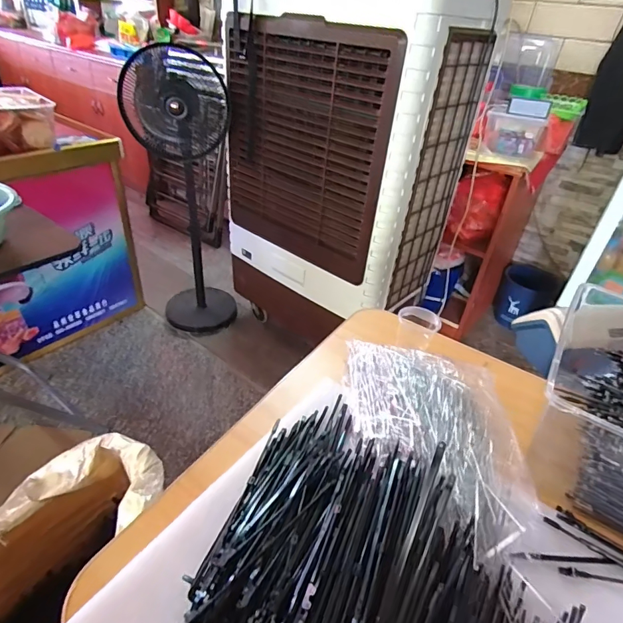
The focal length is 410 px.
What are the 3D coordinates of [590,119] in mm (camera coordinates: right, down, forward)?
(1073, -738, 1577)

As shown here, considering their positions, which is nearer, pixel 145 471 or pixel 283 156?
pixel 145 471

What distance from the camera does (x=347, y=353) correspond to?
608 millimetres

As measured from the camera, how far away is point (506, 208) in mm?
1451

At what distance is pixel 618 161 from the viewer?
1584 mm

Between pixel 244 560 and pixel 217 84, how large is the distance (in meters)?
1.25

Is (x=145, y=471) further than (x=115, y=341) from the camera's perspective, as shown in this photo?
No

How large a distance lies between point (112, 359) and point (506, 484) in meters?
1.51

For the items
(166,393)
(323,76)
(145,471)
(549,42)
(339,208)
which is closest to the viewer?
(145,471)

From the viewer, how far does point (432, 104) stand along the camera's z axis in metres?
0.97

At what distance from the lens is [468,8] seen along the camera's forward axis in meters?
0.91

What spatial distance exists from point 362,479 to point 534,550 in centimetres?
17.9

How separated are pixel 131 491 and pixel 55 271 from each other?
112.0 cm

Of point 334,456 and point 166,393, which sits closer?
point 334,456

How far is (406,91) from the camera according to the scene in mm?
922

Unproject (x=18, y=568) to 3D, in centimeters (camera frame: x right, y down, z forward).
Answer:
(-55.8, 49.0, 78.5)

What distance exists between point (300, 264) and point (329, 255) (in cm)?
12.5

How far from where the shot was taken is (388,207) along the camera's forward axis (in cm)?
108.5

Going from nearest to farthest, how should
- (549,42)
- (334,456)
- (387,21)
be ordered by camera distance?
(334,456), (387,21), (549,42)

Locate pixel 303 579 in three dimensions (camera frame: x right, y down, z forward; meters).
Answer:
(-0.006, 0.212, 0.325)

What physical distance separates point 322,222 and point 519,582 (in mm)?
1009

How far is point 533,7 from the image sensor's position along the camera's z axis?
1574 millimetres

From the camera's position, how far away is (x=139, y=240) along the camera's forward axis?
2.10m
